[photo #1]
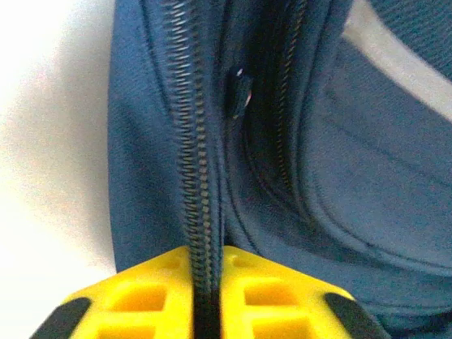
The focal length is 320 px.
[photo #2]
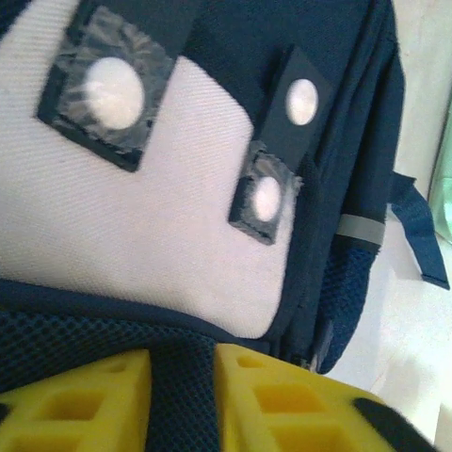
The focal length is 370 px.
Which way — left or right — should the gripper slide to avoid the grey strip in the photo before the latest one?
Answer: left
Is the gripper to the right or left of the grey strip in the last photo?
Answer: left
